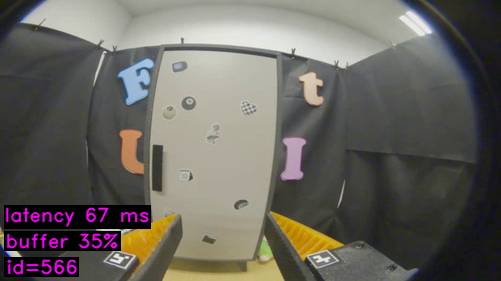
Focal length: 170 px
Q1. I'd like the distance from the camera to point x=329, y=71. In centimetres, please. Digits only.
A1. 118.5

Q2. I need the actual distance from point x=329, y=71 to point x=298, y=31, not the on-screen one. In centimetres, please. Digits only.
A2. 52.3

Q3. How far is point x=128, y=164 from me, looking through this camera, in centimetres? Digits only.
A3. 89.8

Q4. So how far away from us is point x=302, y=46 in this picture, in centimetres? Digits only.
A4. 118.8

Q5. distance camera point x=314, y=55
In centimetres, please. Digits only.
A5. 118.7

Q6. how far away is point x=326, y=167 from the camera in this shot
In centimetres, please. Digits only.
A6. 113.7

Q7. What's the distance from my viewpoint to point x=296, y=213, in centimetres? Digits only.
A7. 111.5

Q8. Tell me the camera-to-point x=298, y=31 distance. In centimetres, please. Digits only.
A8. 120.1

